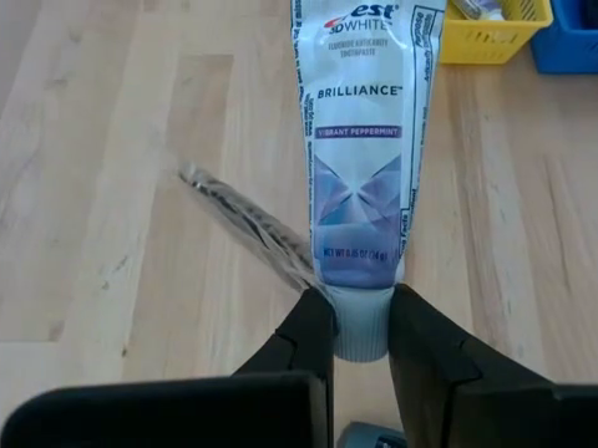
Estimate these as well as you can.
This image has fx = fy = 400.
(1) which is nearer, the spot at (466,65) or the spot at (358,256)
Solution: the spot at (358,256)
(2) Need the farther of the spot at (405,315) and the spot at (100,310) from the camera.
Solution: the spot at (100,310)
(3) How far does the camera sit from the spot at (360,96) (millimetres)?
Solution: approx. 86 millimeters
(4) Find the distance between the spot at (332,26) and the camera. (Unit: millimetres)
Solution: approx. 87 millimeters
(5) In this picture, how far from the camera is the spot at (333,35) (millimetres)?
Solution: approx. 87 millimeters
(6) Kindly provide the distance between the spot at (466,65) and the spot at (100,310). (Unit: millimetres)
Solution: approx. 351 millimeters
